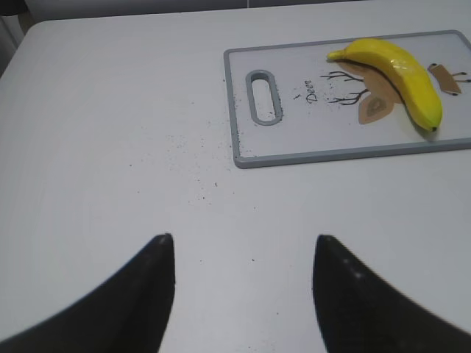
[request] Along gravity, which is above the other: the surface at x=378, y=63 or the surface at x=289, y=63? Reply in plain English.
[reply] The one that's higher is the surface at x=378, y=63.
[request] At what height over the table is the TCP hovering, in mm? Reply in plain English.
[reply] The tool tip's height over the table is 214mm.
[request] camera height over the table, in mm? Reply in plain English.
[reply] The lens's height over the table is 328mm.
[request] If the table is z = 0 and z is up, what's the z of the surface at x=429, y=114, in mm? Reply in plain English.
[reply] Relative to the table, the height of the surface at x=429, y=114 is 31mm.
